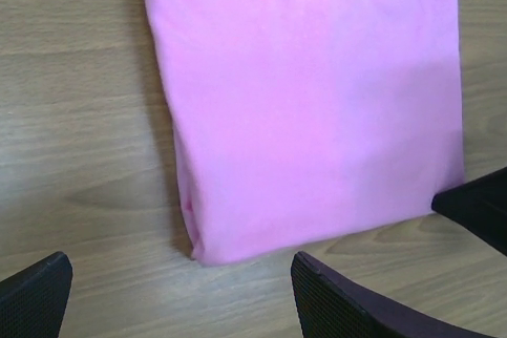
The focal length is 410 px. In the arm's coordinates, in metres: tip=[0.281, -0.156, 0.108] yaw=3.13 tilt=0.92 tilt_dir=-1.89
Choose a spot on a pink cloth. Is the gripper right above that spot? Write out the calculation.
Pink cloth: pixel (309, 63)
Spot straight below the gripper: (124, 239)
Gap right in the image ≈ 0.116 m
Gap up in the image ≈ 0.109 m
Image right, in the arm's axes = (cos(yaw), sin(yaw)) = (cos(3.13), sin(3.13)) = (-1.000, 0.012)
Image up, in the arm's axes = (-sin(yaw), cos(yaw)) = (-0.012, -1.000)
Move = gap right · image right + gap up · image up = 0.116 · (-1.000, 0.012) + 0.109 · (-0.012, -1.000) = (-0.117, -0.108) m
Goal = tip + move = (0.281, -0.156) + (-0.117, -0.108) = (0.164, -0.264) m
Length of the move = √((-0.117)² + (-0.108)²) = 0.159 m
Lined up (within 0.02 m)? 0.159 ≥ 0.02, so no
